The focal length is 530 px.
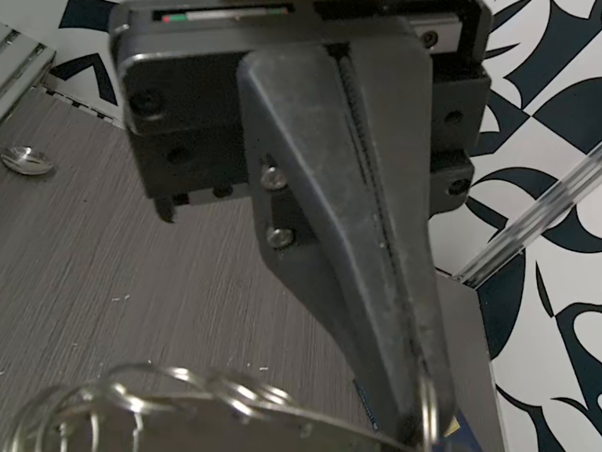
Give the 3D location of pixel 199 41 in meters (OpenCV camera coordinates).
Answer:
(-0.022, -0.040, 0.125)

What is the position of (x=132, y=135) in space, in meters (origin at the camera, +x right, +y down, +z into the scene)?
(-0.040, -0.022, 0.143)

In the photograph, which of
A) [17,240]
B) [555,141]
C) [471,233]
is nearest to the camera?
[17,240]

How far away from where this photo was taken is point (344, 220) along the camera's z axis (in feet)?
0.353

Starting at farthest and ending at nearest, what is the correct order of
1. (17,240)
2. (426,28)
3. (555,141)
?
1. (555,141)
2. (17,240)
3. (426,28)

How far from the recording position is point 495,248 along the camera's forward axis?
90.5cm

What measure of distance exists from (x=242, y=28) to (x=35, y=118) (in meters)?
0.612

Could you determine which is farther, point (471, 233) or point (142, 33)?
point (471, 233)

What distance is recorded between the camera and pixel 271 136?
11.9 centimetres

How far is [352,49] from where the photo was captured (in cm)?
12.2

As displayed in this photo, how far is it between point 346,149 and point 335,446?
0.056m

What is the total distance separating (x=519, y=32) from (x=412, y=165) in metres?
0.637

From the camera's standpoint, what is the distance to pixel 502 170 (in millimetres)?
808

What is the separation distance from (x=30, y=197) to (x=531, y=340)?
2.253 ft

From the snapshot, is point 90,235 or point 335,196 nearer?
point 335,196

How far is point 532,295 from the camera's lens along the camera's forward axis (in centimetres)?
82.5

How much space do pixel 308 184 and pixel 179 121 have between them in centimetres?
4.1

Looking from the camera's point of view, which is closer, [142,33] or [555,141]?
[142,33]

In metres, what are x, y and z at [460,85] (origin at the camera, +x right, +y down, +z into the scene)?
(0.047, -0.039, 0.149)

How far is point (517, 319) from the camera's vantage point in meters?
0.837

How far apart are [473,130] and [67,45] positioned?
2.283 feet

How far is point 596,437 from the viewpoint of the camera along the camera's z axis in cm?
64.8

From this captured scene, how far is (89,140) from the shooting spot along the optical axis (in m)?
0.690
